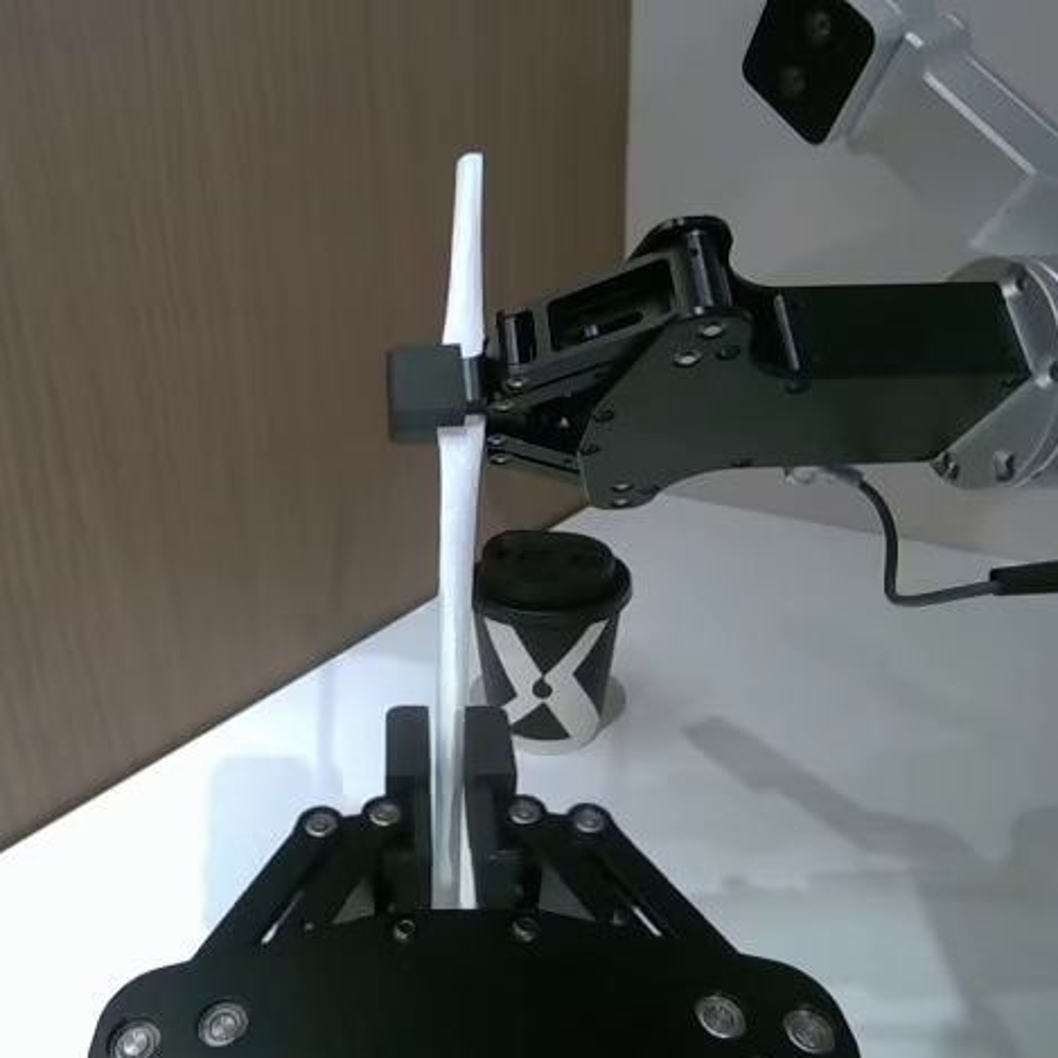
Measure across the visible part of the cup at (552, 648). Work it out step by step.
Actual size: about 12.0 cm
Endpoints: (552, 533), (552, 750)
Size in the image = 750 - 533 = 217 px
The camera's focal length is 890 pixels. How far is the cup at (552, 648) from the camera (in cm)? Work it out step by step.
Depth = focal length * actual size / size in the image = 890 * 12.0 / 217 = 49.2 cm
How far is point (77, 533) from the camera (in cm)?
44.2
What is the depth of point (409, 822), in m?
0.16
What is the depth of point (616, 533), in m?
0.79
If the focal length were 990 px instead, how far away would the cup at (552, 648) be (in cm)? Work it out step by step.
Depth = focal length * actual size / size in the image = 990 * 12.0 / 217 = 54.7 cm
